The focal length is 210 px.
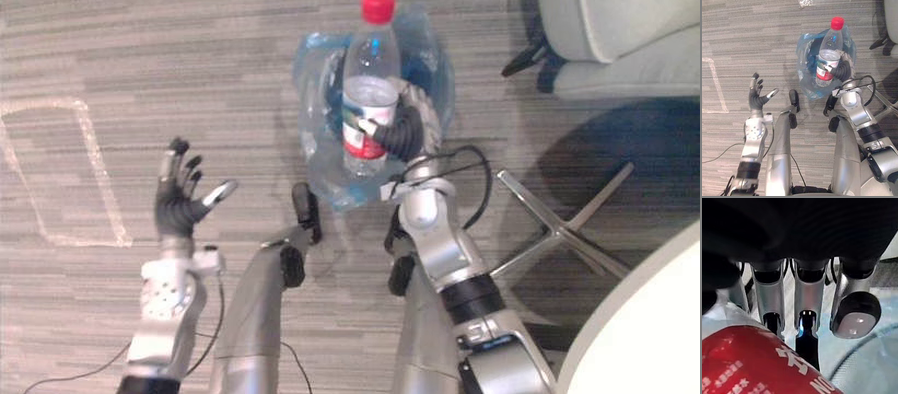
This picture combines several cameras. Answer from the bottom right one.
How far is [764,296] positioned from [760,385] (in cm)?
8.2

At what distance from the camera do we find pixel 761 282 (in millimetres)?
136

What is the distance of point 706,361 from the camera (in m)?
0.071

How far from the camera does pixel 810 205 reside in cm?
5.5

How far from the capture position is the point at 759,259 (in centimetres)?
7.1

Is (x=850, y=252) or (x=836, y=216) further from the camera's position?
(x=850, y=252)

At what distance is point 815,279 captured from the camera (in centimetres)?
12.2

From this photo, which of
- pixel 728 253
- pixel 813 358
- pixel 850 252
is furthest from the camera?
pixel 813 358

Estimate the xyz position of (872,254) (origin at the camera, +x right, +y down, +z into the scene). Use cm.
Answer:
(2.9, -1.6, 8.9)

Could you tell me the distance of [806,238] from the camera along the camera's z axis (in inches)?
2.72

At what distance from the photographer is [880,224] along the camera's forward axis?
6.9 centimetres

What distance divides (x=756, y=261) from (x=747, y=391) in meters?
0.041

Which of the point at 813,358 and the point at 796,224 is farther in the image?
the point at 813,358

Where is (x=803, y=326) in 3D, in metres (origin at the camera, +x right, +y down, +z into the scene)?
(0.002, 0.019, 0.133)

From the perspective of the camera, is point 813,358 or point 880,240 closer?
point 880,240

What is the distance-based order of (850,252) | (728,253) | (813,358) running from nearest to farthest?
(728,253) → (850,252) → (813,358)

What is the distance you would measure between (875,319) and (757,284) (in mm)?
75

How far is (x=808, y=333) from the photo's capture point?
0.424ft

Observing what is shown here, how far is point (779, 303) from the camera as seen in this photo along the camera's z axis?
149mm

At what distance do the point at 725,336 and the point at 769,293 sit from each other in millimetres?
65

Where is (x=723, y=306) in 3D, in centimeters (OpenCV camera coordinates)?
(-3.3, 0.5, 9.2)

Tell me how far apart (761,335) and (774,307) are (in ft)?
0.202
